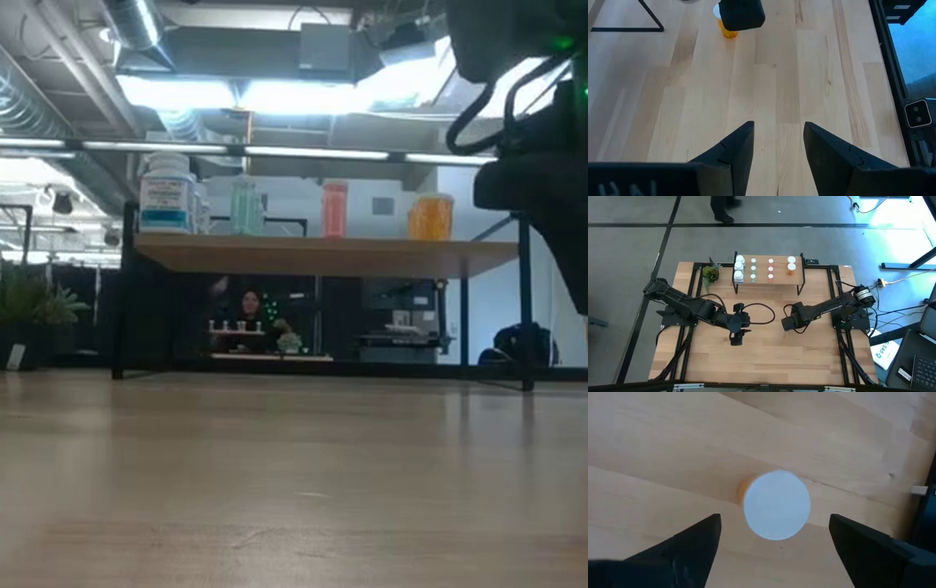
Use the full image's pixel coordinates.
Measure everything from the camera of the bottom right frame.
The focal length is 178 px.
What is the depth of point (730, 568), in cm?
17.9
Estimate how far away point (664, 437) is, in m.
0.153
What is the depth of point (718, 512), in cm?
17.0
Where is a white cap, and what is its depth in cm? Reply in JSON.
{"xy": [777, 505], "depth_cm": 11.3}
